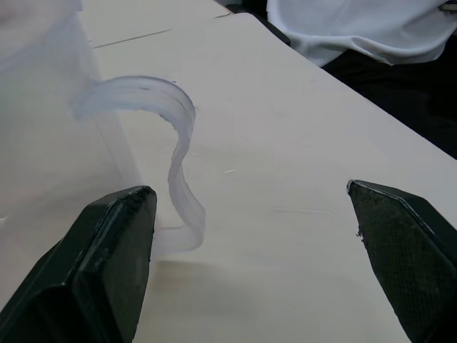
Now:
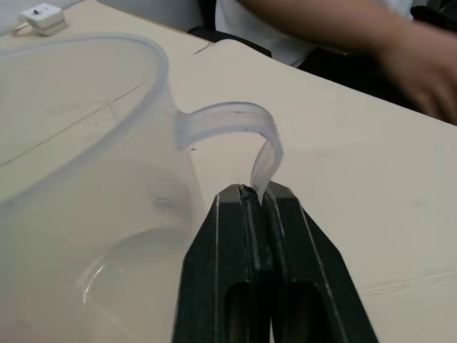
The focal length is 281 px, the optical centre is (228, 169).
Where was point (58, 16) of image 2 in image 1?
out of view
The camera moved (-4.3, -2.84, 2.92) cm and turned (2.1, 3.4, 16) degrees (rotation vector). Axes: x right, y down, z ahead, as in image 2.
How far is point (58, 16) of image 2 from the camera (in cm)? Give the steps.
Same point in image 1: out of view, so can't triangulate
Depth: about 39.9 cm
